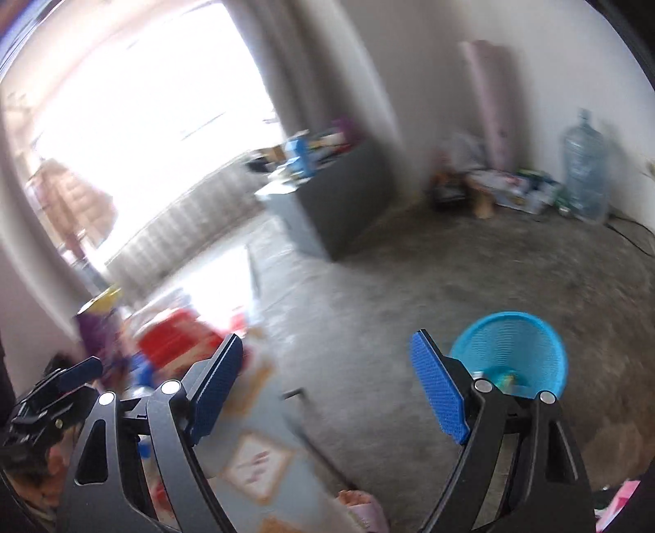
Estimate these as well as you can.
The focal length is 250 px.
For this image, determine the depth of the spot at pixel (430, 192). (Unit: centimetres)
about 116.7 centimeters

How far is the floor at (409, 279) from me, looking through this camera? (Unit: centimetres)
about 93.4 centimeters

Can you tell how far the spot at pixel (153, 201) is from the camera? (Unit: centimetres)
about 193.6 centimeters

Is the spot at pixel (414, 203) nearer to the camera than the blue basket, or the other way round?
the blue basket

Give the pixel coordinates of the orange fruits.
not in this picture

